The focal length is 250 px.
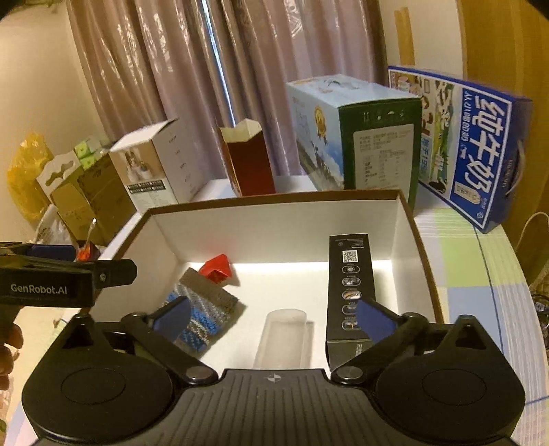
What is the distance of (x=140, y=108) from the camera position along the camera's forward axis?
51.50 inches

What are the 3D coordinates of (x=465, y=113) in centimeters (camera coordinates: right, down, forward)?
(28.4, -18.3, 26.8)

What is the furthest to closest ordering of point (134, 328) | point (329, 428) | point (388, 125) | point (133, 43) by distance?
point (133, 43), point (388, 125), point (134, 328), point (329, 428)

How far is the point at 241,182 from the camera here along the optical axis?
0.446m

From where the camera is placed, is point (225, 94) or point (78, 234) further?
point (225, 94)

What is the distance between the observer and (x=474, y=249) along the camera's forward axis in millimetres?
305

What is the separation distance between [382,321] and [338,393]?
0.057 metres

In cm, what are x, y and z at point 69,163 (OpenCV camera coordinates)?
(-118.5, -42.3, 108.0)

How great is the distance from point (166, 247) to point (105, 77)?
66.11 inches

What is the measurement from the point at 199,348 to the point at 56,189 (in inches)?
45.00

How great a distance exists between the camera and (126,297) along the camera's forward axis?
28.6 centimetres

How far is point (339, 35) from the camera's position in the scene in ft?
2.955

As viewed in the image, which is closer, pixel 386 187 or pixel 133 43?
pixel 386 187

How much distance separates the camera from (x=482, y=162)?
27.4 centimetres

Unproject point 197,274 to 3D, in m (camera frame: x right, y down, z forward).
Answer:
(-0.104, 0.050, 0.331)

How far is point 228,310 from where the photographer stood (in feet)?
0.996

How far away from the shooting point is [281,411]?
0.045m

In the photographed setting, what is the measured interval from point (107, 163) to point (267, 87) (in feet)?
2.864

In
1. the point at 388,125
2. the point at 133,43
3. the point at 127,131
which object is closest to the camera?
the point at 388,125

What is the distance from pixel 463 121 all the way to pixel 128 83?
1709 millimetres

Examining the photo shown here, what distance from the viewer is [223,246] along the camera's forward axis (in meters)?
0.366

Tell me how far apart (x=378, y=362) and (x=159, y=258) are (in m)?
0.362

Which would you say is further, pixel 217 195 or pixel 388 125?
pixel 217 195
